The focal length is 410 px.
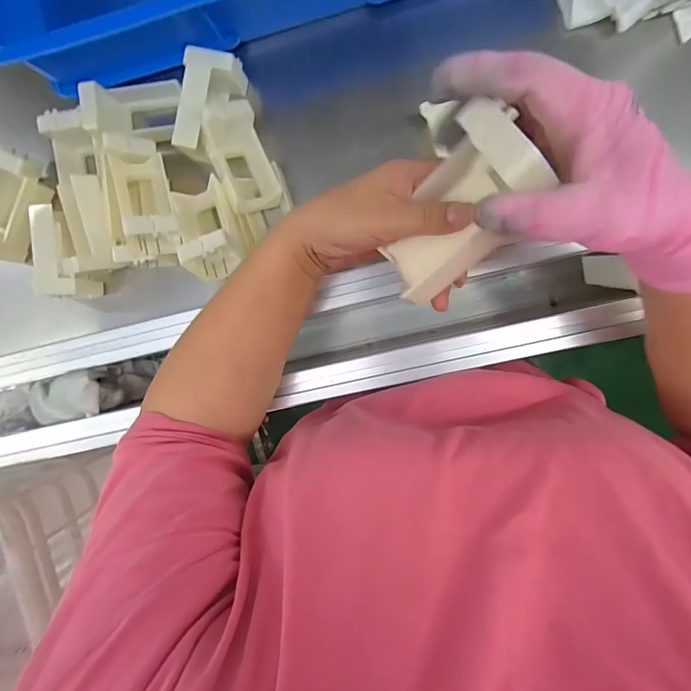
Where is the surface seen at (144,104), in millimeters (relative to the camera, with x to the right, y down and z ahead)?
(-257, -309, 530)

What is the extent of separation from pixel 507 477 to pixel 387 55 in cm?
49.9

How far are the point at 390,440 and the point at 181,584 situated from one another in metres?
0.131

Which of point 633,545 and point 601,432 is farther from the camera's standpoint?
point 601,432

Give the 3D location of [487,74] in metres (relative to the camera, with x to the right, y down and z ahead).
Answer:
(0.064, -0.122, 0.186)

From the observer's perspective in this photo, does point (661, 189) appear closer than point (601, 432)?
Yes

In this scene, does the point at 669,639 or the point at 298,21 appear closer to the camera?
the point at 669,639

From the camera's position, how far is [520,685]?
15.7cm

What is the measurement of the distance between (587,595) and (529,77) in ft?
0.733

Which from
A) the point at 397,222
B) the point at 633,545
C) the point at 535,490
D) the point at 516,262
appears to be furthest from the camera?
the point at 516,262

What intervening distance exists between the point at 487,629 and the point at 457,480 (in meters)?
0.068

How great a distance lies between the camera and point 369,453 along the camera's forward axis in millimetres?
241

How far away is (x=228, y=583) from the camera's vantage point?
0.636ft

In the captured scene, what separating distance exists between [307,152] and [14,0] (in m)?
0.324

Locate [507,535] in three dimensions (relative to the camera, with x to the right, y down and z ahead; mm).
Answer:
(77, 91, 198)

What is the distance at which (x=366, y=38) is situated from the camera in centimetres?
48.2

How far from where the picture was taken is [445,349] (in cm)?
35.7

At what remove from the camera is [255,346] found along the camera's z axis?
0.888 feet

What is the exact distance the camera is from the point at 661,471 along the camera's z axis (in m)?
0.210

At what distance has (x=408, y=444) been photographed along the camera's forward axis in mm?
248

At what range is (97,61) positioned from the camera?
1.503 ft

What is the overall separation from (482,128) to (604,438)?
180mm

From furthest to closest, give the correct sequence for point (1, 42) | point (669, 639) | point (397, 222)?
point (1, 42), point (397, 222), point (669, 639)
